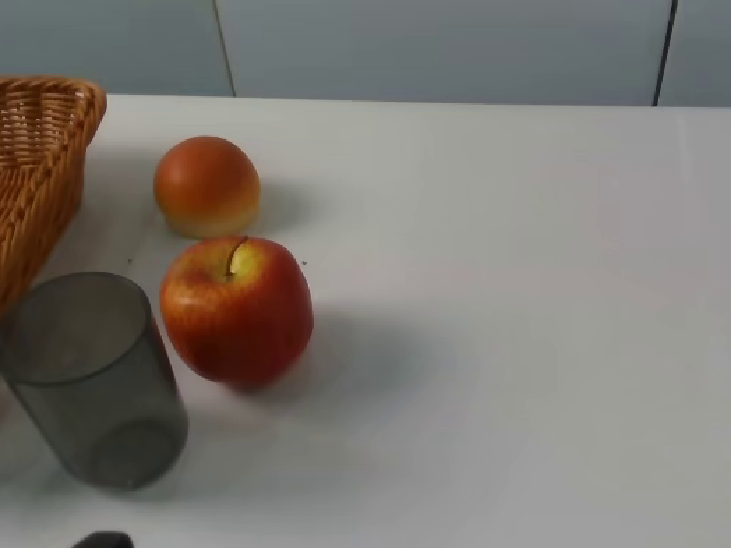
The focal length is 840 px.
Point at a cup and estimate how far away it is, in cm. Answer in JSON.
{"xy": [95, 379], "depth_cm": 35.4}
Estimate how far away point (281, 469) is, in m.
0.43
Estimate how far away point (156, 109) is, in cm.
66.1
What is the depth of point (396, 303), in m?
0.51
